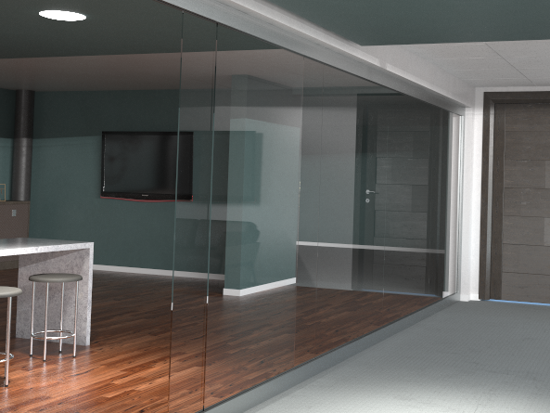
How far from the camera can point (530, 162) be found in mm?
8134

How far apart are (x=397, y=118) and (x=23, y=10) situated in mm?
2927

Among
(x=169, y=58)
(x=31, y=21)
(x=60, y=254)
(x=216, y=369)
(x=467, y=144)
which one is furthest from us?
(x=467, y=144)

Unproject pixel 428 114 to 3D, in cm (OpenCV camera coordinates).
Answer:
(134, -80, 708)

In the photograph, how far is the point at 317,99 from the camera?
4897 millimetres

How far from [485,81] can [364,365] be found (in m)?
3.68

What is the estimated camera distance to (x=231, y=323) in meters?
4.07

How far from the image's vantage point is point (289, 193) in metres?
4.60

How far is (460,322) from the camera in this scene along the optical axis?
6.98 meters

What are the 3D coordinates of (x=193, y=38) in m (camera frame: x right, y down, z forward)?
(-0.36, -0.75, 3.66)

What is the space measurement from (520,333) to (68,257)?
3.50 m

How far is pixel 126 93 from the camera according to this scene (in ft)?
33.6

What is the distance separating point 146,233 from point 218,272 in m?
6.33

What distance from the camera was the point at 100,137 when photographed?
34.2 ft

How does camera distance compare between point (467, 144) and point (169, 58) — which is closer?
point (169, 58)

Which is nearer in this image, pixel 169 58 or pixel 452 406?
pixel 452 406

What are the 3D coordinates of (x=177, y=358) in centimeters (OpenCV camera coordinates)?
(-42, 66, 367)

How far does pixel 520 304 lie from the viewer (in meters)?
8.10

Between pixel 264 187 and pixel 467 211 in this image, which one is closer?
pixel 264 187

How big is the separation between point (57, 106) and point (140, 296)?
362 centimetres

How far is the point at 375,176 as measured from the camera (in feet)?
19.3

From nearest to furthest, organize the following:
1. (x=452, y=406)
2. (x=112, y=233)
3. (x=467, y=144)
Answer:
1. (x=452, y=406)
2. (x=467, y=144)
3. (x=112, y=233)

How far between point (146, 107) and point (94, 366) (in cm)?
543
